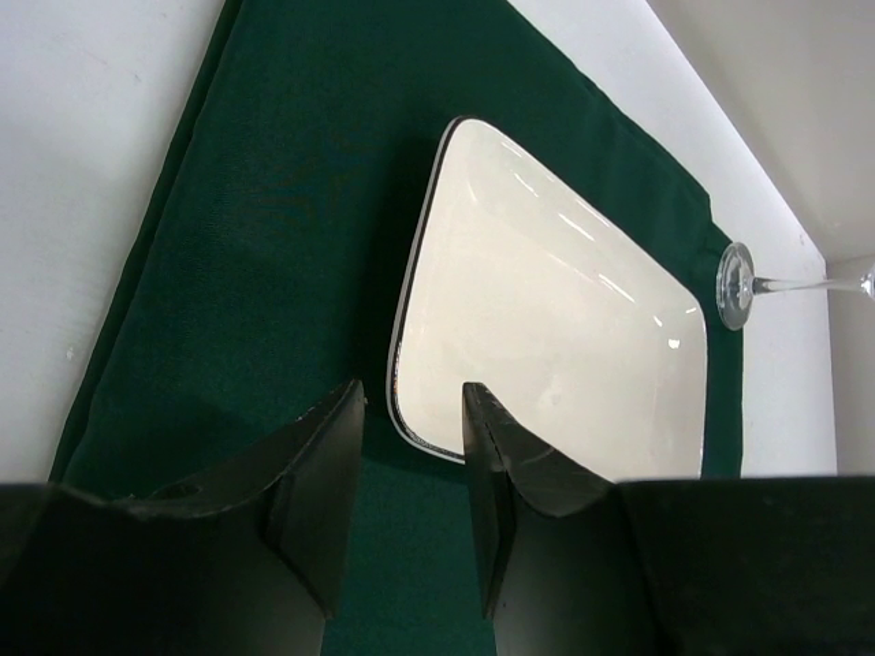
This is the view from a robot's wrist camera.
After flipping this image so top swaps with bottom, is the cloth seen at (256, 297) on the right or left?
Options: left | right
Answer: left
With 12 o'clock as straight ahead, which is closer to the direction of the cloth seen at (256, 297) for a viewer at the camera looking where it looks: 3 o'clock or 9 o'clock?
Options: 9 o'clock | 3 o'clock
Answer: 9 o'clock
